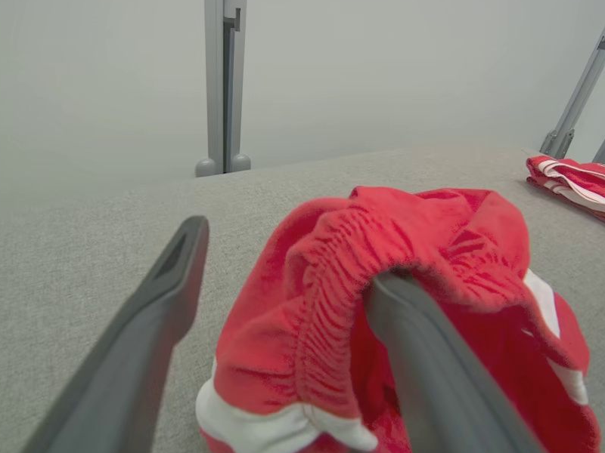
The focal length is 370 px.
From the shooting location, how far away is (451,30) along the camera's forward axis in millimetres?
757

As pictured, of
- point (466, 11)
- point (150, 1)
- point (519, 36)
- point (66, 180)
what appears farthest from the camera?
point (519, 36)

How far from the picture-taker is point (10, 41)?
45.1cm

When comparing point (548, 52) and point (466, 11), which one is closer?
point (466, 11)

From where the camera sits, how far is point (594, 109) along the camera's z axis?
1069 millimetres

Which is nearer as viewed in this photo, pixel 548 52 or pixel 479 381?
pixel 479 381

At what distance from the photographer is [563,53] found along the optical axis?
3.109 feet

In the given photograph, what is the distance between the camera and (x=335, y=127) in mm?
773

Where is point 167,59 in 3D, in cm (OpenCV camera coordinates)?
(-21.1, -26.2, 55.3)

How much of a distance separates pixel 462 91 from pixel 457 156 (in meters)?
0.46

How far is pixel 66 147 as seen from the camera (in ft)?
1.83

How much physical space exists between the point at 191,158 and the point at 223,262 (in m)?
0.44

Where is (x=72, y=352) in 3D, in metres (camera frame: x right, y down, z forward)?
(-0.131, 0.073, 0.209)

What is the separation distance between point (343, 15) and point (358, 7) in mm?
31

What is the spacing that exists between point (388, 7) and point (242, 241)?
59.4 cm

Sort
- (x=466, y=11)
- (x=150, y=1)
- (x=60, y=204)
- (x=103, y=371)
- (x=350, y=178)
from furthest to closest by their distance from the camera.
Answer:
(x=466, y=11)
(x=150, y=1)
(x=350, y=178)
(x=60, y=204)
(x=103, y=371)

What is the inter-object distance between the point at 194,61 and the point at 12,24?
0.803 feet

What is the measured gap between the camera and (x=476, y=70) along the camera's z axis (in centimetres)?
85.4

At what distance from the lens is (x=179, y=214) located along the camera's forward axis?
332 mm

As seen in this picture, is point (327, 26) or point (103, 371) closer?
point (103, 371)

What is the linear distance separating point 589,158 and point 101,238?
1.36 meters

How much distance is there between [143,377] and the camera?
65 millimetres

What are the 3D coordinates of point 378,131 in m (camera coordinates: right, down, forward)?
(0.172, -0.215, 0.832)
